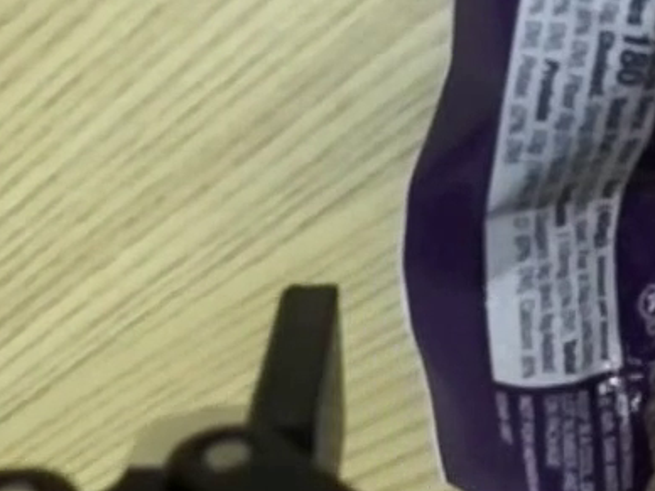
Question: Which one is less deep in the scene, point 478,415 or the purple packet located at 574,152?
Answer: The purple packet located at 574,152

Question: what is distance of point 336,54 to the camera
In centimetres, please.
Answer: ~20.1 centimetres

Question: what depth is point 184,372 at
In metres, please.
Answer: ~0.247 metres

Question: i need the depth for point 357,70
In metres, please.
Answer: ~0.201 metres

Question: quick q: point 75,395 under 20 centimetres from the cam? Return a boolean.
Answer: False

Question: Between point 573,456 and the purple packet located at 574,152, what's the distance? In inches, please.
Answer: ~2.0 inches

